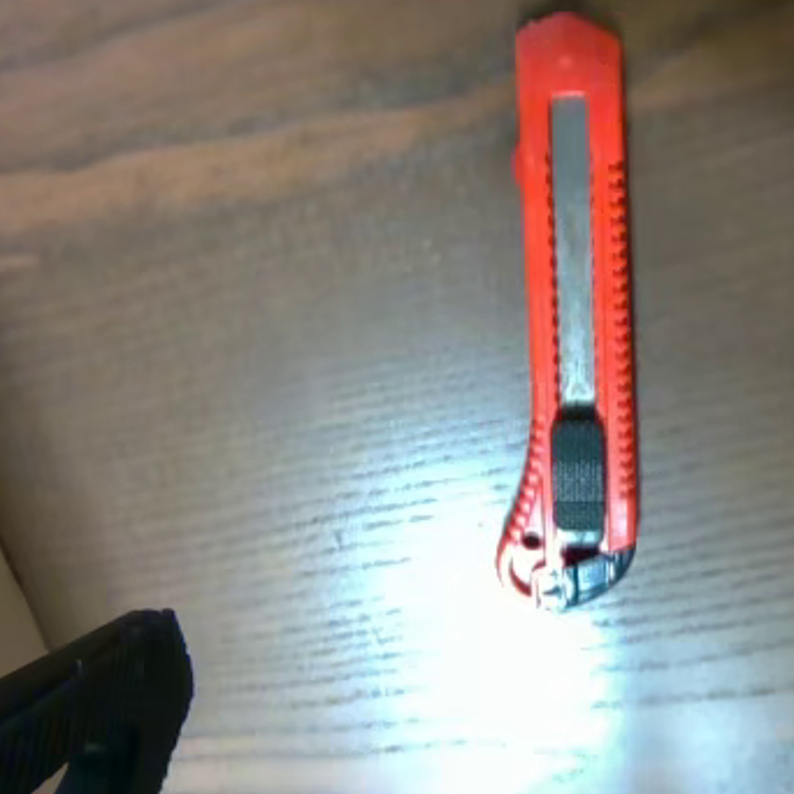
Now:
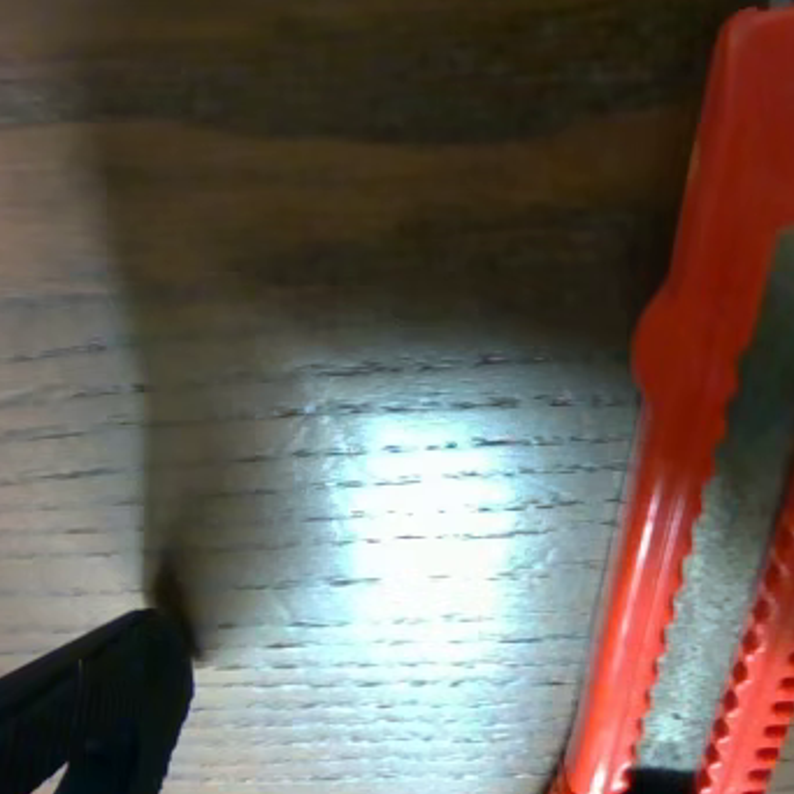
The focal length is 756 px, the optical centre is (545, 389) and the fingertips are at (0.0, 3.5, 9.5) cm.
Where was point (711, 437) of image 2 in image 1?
[544, 195]
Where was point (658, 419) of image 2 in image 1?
[525, 192]
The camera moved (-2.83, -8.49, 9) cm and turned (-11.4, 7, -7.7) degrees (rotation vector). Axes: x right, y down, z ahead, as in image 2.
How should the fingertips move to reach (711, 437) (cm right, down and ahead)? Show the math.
In image 1: (544, 195)
Lens distortion: small
Corrected for the turn = (544, 195) rotated by (11.4, -7, 7.7) degrees = (486, 18)
Shift in y = 18 - 437 = -419 px
Pixels from centre = 18 - 389 = -371 px
Depth = (focal length · move down - pixels from centre · move ahead) / shift = (756 · (-8.49) - (-371) · 9) / (-419) = (-6418.44 - (-3339)) / (-419) = -3079.44 / (-419) = 7.3 cm
Right of the camera = (x - centre x) · depth / focal length = (711 - 545) · 7.3 / 756 = 1.6 cm
Down from the camera = (y - centre y) · depth / focal length = (437 - 389) · 7.3 / 756 = 0.5 cm
From the fingertips = (right, down, depth) - fingertips = (1.6, 0.5, 7.3) - (0.0, 3.5, 9.5) = (1.6, -3.0, -2.2) cm
Between the fingers? no
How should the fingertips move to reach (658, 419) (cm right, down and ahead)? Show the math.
In image 1: (525, 192)
Lens distortion: small
Corrected for the turn = (525, 192) rotated by (11.4, -7, 7.7) degrees = (466, 10)
Shift in y = 10 - 419 = -409 px
Pixels from centre = 10 - 389 = -379 px
Depth = (focal length · move down - pixels from centre · move ahead) / shift = (756 · (-8.49) - (-379) · 9) / (-409) = (-6418.44 - (-3411)) / (-409) = -3007.44 / (-409) = 7.4 cm
Right of the camera = (x - centre x) · depth / focal length = (658 - 545) · 7.4 / 756 = 1.1 cm
Down from the camera = (y - centre y) · depth / focal length = (419 - 389) · 7.4 / 756 = 0.3 cm
From the fingertips = (right, down, depth) - fingertips = (1.1, 0.3, 7.4) - (0.0, 3.5, 9.5) = (1.1, -3.2, -2.1) cm
Between the fingers? no
